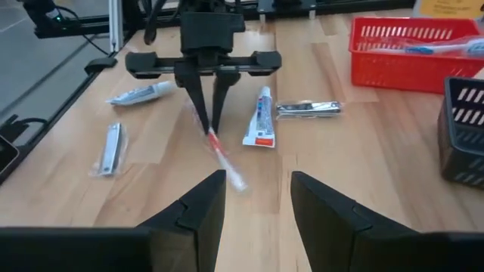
Can you see if the black bin near <461, 116> is left of the fingertips? (yes/no) Answer: no
Gripper pointing at the small white tube near <259, 137> with under 2.8 centimetres of offset from its axis? (yes/no) Answer: no
So how far away from us is the black bin near <461, 116> in this picture? Answer: 27.0 centimetres
How much further along its pointing direction must the tool tip go to reach the level of the small white tube near <259, 137>? Answer: 17.2 centimetres
